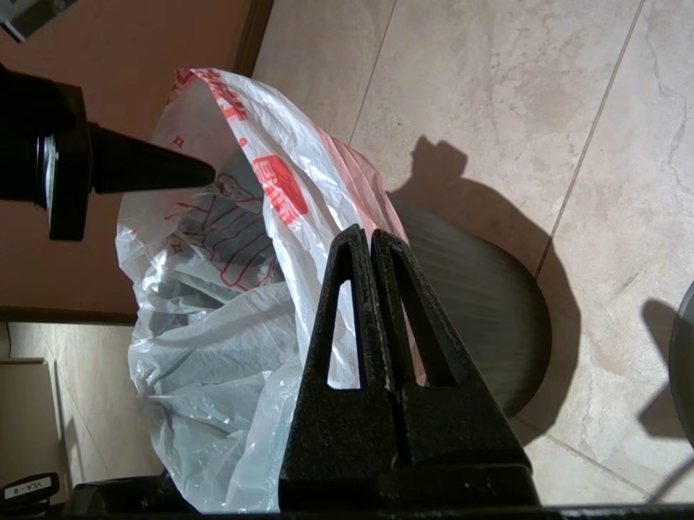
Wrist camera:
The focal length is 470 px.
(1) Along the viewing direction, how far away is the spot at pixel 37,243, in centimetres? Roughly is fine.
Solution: 71 cm.
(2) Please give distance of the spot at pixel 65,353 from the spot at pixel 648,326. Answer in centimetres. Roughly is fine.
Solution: 155 cm.
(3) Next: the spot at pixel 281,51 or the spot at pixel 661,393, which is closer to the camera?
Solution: The spot at pixel 661,393.
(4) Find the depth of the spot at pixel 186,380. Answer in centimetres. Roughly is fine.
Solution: 36 cm.
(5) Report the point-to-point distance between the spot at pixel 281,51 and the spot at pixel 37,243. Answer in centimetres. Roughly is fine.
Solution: 50 cm.
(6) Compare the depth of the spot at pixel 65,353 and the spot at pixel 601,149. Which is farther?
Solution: The spot at pixel 65,353.
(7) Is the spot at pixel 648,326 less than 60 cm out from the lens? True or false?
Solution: True.
